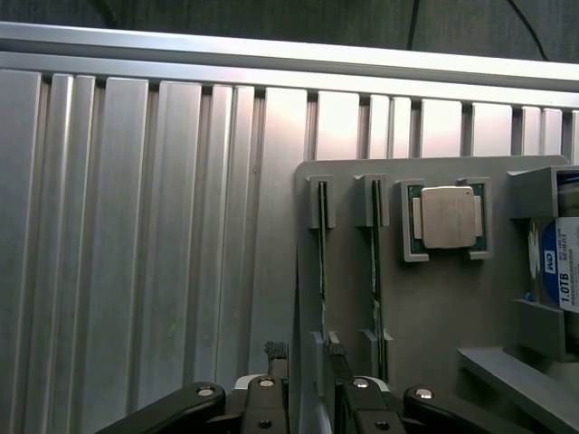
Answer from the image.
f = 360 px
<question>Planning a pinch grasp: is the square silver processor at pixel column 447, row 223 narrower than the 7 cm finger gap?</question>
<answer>yes</answer>
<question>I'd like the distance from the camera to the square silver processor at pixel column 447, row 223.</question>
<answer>25 cm</answer>
